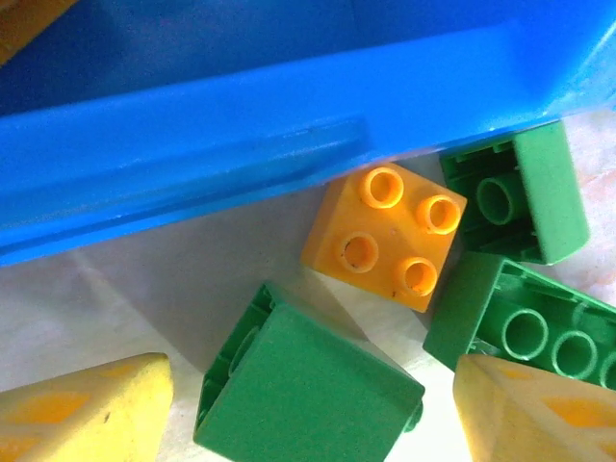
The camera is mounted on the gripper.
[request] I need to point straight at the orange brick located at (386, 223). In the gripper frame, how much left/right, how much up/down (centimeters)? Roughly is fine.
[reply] 2 cm to the right, 3 cm up.
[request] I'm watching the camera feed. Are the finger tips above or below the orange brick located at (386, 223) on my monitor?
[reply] Below.
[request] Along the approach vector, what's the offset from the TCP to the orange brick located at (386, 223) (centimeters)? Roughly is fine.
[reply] 1 cm.
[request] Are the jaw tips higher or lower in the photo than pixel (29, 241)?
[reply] Lower.
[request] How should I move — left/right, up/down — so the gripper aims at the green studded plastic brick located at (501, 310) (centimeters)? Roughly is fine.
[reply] 5 cm to the right, 1 cm up.
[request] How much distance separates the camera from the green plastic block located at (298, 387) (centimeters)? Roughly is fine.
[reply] 8 cm.
